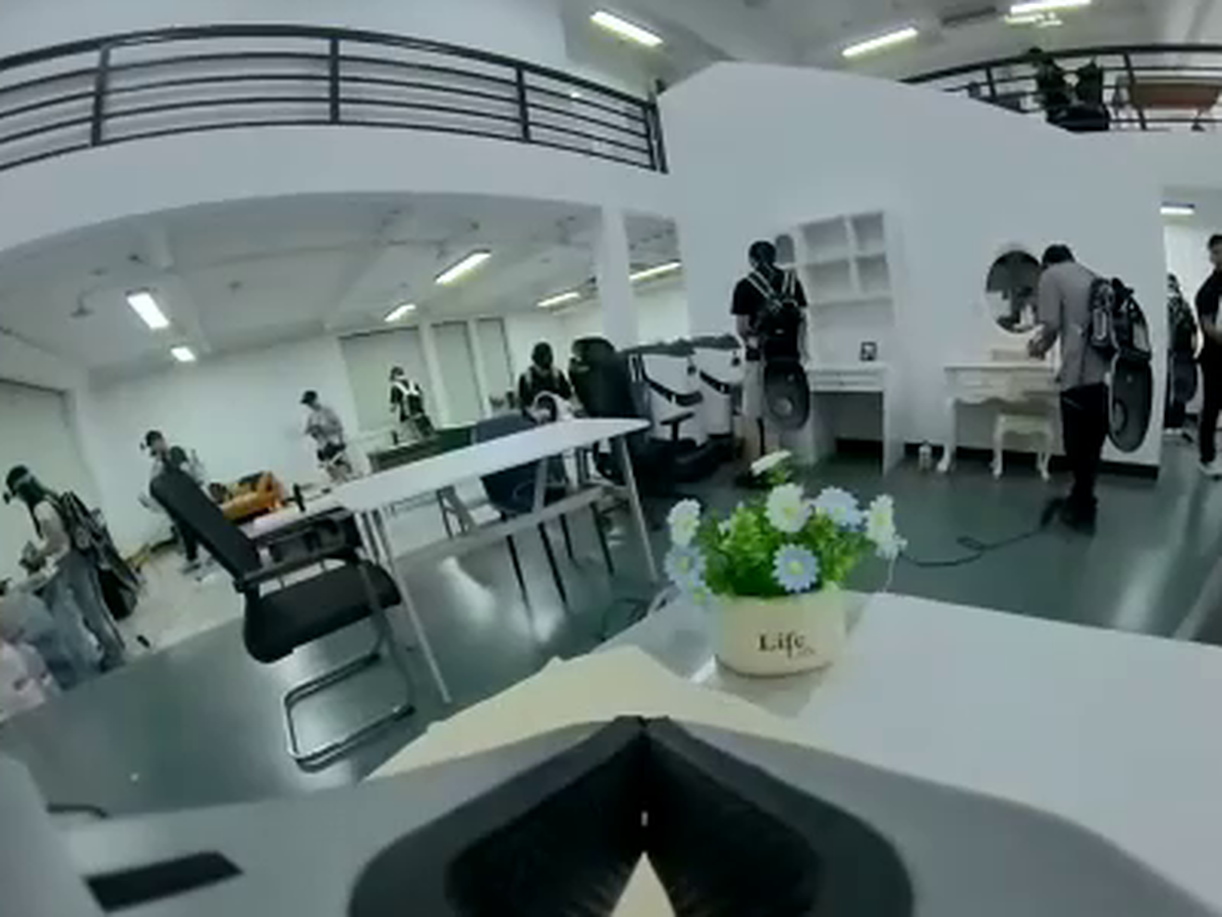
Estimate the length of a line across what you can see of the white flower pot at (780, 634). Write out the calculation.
Physical span ≈ 12.3 cm
Opposite edges: (714, 638), (845, 630)
Span in the image = √((845 − 714)² + (638 − 630)²) = 131 px
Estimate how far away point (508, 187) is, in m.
3.09
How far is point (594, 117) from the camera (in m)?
3.72
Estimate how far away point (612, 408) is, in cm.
253.4
